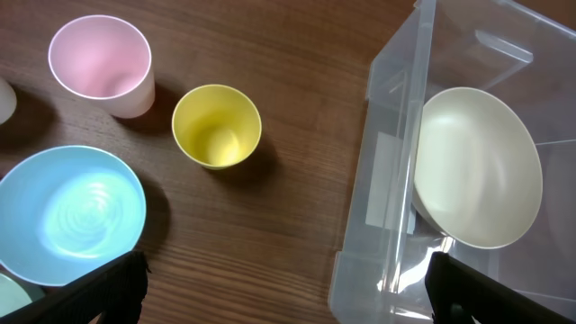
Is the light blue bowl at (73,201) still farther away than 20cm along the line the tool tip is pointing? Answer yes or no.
No
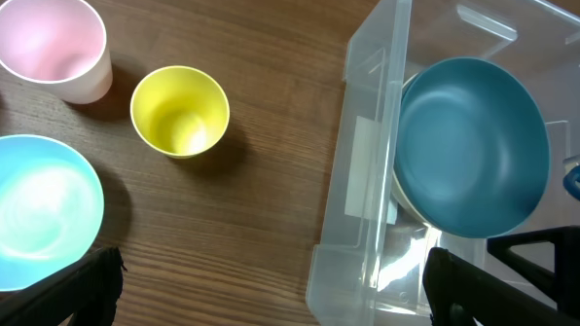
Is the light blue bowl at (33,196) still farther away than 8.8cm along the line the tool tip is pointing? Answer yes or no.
Yes
